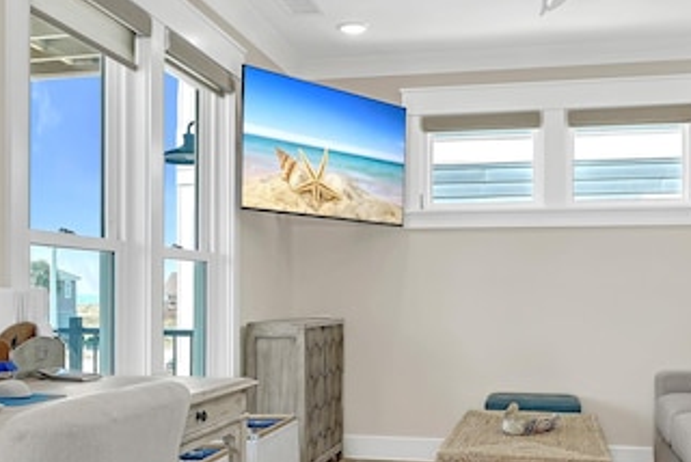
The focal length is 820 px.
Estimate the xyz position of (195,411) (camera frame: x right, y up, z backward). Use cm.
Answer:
(-38, -45, -202)

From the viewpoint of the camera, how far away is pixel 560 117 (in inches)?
196

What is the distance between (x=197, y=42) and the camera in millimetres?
3843

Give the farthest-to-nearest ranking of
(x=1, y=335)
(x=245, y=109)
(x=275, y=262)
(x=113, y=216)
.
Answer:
(x=275, y=262) → (x=245, y=109) → (x=113, y=216) → (x=1, y=335)

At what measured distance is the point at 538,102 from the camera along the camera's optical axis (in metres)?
5.00

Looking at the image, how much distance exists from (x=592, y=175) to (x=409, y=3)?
1600mm

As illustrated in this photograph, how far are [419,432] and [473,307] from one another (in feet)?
2.83

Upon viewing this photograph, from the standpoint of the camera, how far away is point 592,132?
4987mm

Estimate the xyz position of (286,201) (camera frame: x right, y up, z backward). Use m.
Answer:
(-0.32, 0.15, -4.40)

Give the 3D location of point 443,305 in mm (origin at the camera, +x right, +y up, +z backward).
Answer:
(616, -471, -5076)

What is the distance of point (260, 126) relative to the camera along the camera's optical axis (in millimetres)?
4271

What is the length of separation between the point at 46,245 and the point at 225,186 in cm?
158

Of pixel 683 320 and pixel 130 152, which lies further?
pixel 683 320

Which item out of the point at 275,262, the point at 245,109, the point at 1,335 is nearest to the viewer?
the point at 1,335

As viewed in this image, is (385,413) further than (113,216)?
Yes

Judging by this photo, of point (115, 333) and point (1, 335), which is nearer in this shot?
point (1, 335)

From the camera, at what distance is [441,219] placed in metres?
5.10

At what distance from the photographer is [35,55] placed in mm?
2800

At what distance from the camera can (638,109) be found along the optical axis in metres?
4.88

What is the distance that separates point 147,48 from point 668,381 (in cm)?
327

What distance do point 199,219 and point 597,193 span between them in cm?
240

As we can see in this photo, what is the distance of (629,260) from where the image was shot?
15.9 feet

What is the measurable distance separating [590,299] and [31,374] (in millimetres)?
3536
